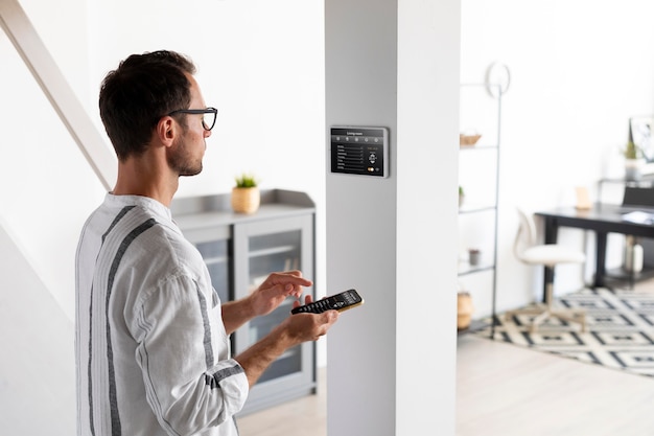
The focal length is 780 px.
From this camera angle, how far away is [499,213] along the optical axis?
5965 millimetres

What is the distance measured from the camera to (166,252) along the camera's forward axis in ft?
4.84

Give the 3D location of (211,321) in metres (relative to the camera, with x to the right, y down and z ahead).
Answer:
(-0.22, 0.20, 1.52)

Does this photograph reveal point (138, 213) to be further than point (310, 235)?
No

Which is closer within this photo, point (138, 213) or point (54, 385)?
point (138, 213)

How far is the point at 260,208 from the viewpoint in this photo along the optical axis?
14.1 ft

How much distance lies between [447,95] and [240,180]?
1993 mm

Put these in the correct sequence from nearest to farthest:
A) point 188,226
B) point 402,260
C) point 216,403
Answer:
point 216,403 → point 402,260 → point 188,226

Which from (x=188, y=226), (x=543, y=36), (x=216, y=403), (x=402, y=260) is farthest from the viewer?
(x=543, y=36)

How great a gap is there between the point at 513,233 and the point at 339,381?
3.98 meters

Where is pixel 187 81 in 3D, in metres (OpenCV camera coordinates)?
(-0.28, -0.27, 1.57)

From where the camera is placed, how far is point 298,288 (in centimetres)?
190

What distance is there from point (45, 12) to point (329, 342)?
1940mm

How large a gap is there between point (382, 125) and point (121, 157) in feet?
2.98

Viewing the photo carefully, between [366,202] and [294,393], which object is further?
[294,393]

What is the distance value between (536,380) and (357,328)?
257 centimetres

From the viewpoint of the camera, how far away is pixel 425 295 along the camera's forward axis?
240cm

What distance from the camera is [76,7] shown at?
3.47 m

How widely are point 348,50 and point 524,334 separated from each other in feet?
12.2

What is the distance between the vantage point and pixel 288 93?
4566 mm

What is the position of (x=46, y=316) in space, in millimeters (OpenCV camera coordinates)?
(-901, 316, 2520)

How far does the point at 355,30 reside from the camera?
7.58ft

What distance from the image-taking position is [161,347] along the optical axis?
141cm
